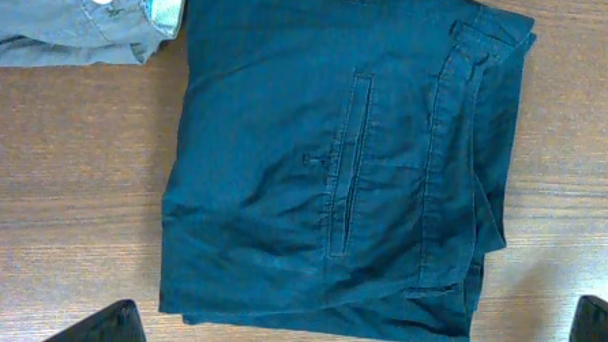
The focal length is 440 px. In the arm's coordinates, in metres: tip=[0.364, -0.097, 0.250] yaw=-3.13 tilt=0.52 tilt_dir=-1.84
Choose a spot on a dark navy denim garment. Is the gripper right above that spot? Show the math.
Dark navy denim garment: pixel (334, 198)
Spot straight below the gripper: (309, 225)
Offset right in the picture ≈ 0.018 m
Offset up in the picture ≈ 0.020 m
Picture right, in the arm's axes = (cos(yaw), sin(yaw)) = (cos(-3.13), sin(-3.13)) = (-1.000, -0.012)
Picture up, in the arm's axes = (-sin(yaw), cos(yaw)) = (0.012, -1.000)
Move = offset right * picture right + offset up * picture up = 0.018 * (-1.000, -0.012) + 0.020 * (0.012, -1.000) = (-0.018, -0.020) m
Target = tip + move = (0.364, -0.097) + (-0.018, -0.020) = (0.346, -0.117) m
Distance to move = sqrt((-0.018)^2 + (-0.020)^2) = 0.027 m
Lined up (within 0.02 m)? 0.027 >= 0.02, so no
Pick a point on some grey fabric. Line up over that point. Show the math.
Grey fabric: pixel (12, 15)
Spot straight below the gripper: (309, 225)
Offset right in the picture ≈ -0.188 m
Offset up in the picture ≈ 0.134 m
Picture right, in the arm's axes = (cos(yaw), sin(yaw)) = (cos(-3.13), sin(-3.13)) = (-1.000, -0.012)
Picture up, in the arm's axes = (-sin(yaw), cos(yaw)) = (0.012, -1.000)
Move = offset right * picture right + offset up * picture up = -0.188 * (-1.000, -0.012) + 0.134 * (0.012, -1.000) = (0.190, -0.132) m
Target = tip + move = (0.364, -0.097) + (0.190, -0.132) = (0.554, -0.229) m
Distance to move = sqrt(0.190^2 + (-0.132)^2) = 0.231 m
Lined up before the move (within 0.02 m)? 0.231 >= 0.02, so no
